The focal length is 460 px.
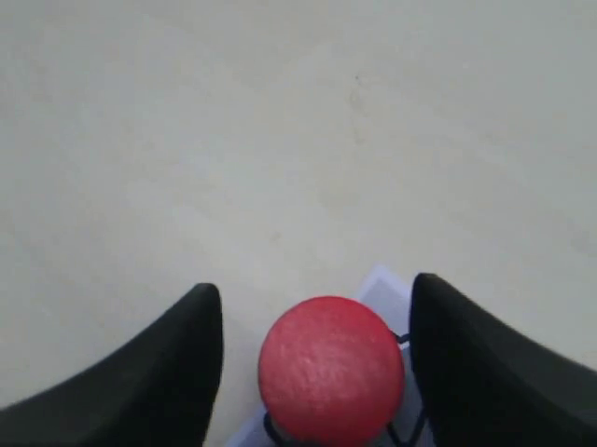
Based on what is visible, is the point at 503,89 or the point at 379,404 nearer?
the point at 379,404

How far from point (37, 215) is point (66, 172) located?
23 mm

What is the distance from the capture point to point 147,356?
0.264ft

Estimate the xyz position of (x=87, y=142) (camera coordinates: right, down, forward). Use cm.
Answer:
(-9.9, -3.0, 21.7)

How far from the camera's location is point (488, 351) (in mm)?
77

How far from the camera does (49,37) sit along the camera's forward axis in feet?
0.83

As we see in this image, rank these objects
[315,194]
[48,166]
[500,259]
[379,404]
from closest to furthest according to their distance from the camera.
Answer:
1. [379,404]
2. [500,259]
3. [315,194]
4. [48,166]

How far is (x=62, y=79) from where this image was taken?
0.24 m

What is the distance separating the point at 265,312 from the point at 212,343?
0.226ft

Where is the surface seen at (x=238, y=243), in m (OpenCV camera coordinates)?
(-0.024, 0.015, 0.184)

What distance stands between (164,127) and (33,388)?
0.388 feet

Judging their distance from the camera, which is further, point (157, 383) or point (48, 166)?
point (48, 166)

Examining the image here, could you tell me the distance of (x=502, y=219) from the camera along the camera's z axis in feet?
0.57

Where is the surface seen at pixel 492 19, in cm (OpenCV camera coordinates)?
(9.2, -8.8, 21.9)

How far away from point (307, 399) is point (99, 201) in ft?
0.46

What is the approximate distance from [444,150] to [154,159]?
12.6 centimetres

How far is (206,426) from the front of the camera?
99 mm

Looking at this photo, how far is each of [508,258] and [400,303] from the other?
0.04 meters

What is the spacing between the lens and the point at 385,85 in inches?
8.28

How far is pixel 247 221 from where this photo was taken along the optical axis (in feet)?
0.62

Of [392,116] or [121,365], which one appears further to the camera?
[392,116]

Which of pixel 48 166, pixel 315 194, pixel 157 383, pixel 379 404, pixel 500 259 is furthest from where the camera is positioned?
pixel 48 166

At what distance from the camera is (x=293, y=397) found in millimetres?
104
